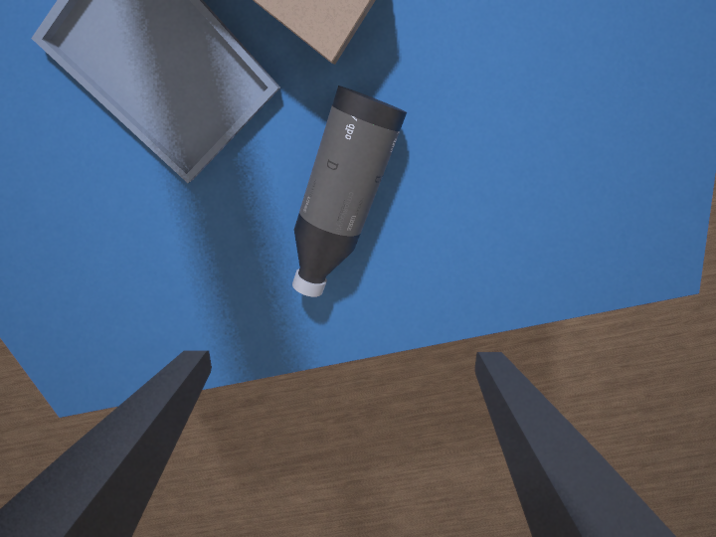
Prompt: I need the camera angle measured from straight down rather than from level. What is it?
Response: 25 degrees.

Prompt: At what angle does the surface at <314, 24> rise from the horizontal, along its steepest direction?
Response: 0 degrees.

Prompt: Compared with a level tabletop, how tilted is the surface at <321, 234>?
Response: 10 degrees.

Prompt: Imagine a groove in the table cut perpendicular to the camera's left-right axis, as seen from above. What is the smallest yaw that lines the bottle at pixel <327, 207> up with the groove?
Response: 20 degrees.

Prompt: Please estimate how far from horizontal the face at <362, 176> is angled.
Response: 22 degrees.

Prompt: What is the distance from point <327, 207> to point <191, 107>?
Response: 14.6 cm.

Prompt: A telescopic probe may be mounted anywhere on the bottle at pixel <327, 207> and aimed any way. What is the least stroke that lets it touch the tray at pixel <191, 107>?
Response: 4.7 cm.

